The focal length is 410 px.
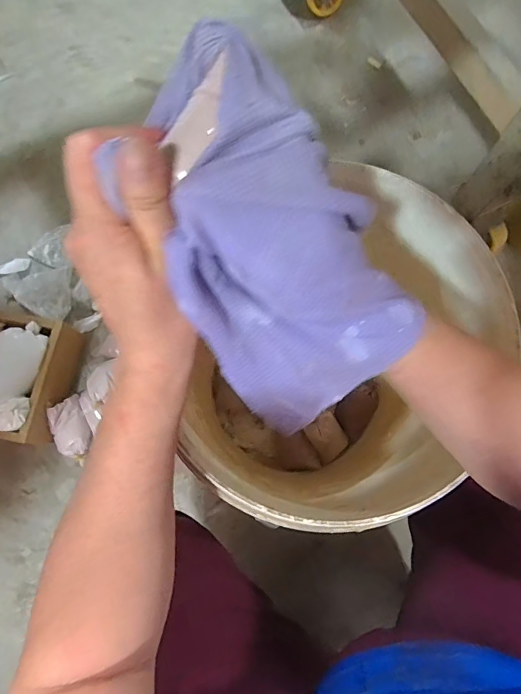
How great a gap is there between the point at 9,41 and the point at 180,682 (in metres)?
1.114

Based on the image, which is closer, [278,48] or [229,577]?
[229,577]

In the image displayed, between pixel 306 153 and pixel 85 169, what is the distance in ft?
0.314

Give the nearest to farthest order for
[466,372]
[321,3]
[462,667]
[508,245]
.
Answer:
[466,372]
[462,667]
[508,245]
[321,3]

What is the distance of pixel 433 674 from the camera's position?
12.16 inches

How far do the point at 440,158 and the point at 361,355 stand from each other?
0.708 metres

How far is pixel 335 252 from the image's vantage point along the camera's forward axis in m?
0.197

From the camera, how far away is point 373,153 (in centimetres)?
78.3

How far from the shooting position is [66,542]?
0.781 ft

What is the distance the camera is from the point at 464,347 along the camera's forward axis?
233 millimetres

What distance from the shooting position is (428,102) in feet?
2.601

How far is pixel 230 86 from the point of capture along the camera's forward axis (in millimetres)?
164

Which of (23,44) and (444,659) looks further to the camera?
(23,44)

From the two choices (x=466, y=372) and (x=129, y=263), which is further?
(x=466, y=372)

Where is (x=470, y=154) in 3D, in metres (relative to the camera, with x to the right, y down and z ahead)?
(0.392, -0.360, 0.760)

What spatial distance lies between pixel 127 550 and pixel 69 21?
1.047 m

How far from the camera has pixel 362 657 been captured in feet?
1.109

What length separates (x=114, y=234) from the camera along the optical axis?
183mm

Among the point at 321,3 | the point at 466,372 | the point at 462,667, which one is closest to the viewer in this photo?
the point at 466,372

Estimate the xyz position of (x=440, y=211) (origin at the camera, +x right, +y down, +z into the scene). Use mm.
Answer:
(157, -119, 355)

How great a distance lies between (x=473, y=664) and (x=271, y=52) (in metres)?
0.999

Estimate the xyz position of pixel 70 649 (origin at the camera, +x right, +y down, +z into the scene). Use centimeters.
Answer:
(-10.3, 16.4, 22.0)

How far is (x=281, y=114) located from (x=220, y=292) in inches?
3.43
